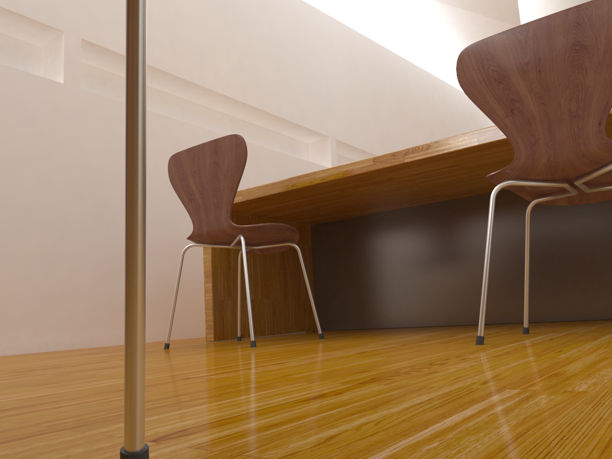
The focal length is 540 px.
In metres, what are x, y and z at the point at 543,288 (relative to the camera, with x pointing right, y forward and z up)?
(0.95, 2.15, -0.24)

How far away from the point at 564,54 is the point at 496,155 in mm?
632

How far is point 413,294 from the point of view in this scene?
249cm

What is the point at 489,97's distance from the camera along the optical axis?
1.23 meters

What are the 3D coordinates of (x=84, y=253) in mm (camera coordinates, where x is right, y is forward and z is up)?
(-1008, 2448, -109)

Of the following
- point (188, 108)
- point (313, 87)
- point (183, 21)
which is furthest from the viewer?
point (313, 87)

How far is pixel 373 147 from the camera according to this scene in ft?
15.9

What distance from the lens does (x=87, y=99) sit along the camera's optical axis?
257 centimetres

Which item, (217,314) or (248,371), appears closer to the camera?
(248,371)

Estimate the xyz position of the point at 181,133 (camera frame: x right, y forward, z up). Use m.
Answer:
(-0.70, 3.02, 0.54)

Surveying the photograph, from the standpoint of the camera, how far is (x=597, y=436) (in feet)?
1.14

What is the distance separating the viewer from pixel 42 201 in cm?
233

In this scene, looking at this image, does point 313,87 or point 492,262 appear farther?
point 313,87

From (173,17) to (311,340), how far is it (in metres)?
2.19

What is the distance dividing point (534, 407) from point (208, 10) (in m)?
3.36

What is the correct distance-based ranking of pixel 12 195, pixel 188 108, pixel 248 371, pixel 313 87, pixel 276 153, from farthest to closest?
pixel 313 87 → pixel 276 153 → pixel 188 108 → pixel 12 195 → pixel 248 371

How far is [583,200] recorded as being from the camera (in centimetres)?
140

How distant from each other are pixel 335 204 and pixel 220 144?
74 centimetres

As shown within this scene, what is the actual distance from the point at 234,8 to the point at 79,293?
2.15 metres

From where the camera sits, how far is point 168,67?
302 cm

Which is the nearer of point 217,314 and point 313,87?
point 217,314

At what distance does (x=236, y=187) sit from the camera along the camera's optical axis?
5.81ft

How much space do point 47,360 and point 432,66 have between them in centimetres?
607
